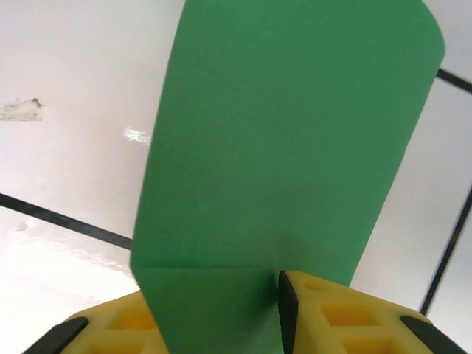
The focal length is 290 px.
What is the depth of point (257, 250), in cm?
10.5
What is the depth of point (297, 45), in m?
0.103
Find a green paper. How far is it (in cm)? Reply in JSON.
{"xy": [292, 101], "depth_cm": 10.4}
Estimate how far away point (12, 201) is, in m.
0.097
